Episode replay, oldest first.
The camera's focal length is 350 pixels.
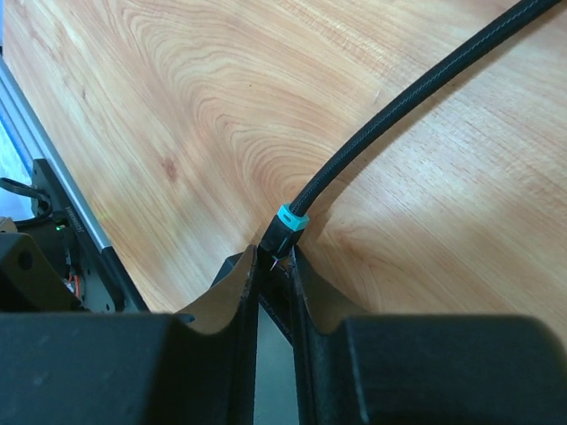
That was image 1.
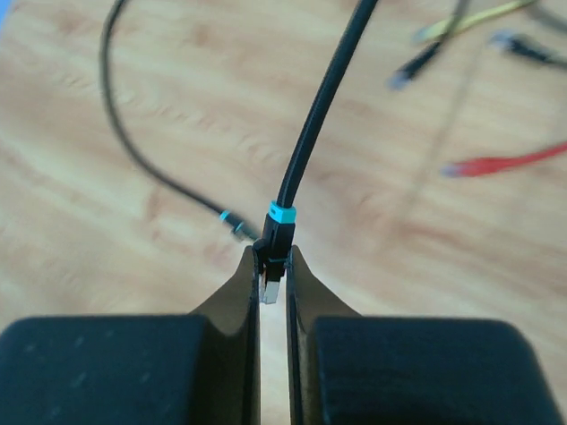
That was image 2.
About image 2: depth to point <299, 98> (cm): 31.7
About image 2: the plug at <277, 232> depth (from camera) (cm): 12.9
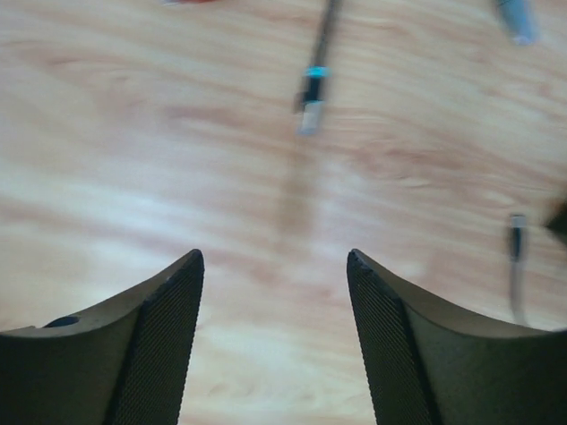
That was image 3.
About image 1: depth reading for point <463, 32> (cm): 10.1
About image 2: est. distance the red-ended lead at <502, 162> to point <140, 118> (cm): 33.8
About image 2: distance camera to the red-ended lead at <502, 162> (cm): 26.6
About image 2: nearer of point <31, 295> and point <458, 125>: point <458, 125>
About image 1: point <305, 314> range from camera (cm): 8.2
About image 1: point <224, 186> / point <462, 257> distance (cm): 11.6
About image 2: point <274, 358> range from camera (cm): 29.6
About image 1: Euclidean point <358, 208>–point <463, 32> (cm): 6.5
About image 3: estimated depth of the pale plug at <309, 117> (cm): 23.9
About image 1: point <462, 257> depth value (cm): 11.2
